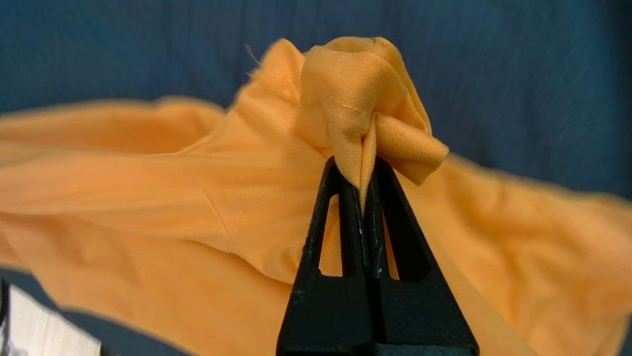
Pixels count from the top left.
1. Along the viewing direction, how far away is the spot at [271, 114] (cm)?
about 16.5 cm
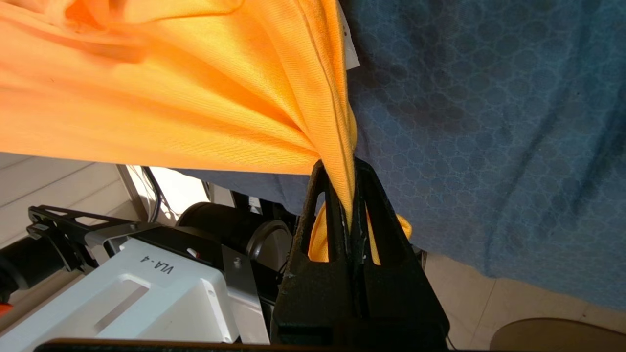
2. Along the viewing direction, how far away is the spot at [67, 236] (cm)?
about 57.1 cm
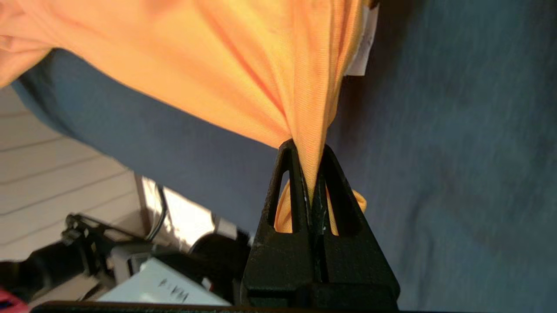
3. Along the viewing direction, how far away is the spot at [70, 260] (cm)?
about 56.0 cm
